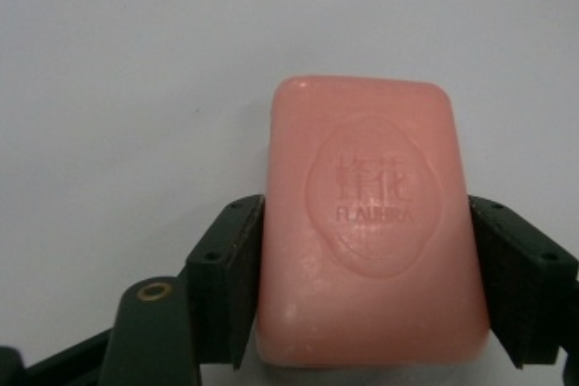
wondering how long the pink soap bar is
(in cm) Round it. 7 cm
Estimate the pink soap bar's real width, not how big it looks in the image. (in cm) Round it. 5 cm
